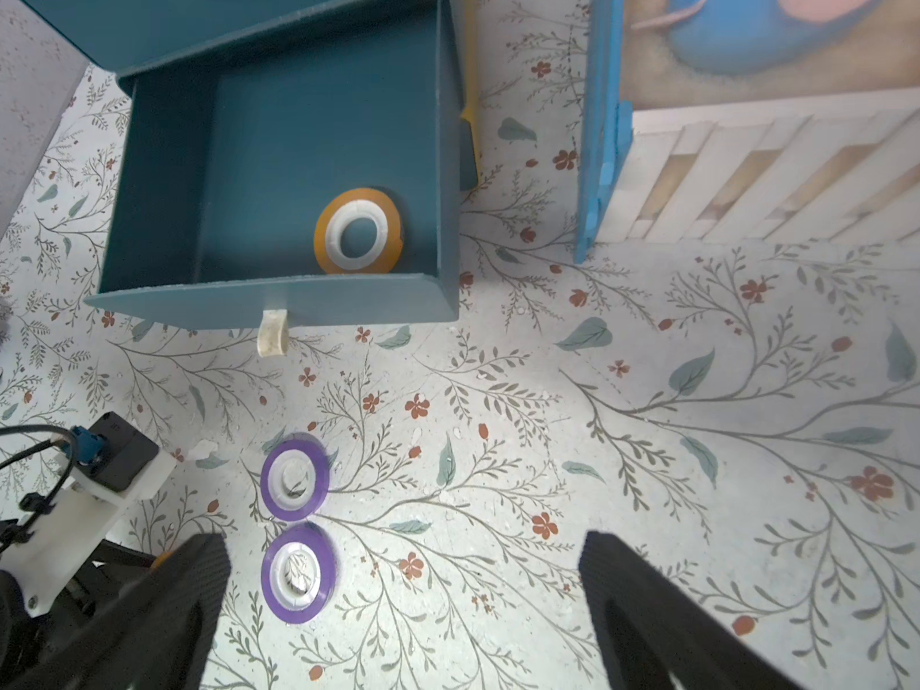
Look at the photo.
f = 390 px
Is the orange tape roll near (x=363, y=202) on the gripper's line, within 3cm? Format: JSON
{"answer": false}

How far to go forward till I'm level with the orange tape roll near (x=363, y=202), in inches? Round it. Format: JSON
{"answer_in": 7}

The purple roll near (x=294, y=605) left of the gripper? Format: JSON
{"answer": true}

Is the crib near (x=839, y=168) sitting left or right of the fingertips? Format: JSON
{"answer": "right"}

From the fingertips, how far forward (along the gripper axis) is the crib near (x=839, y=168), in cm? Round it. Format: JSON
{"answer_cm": 13}

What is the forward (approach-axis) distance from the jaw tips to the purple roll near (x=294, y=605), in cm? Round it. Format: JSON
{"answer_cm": 10}

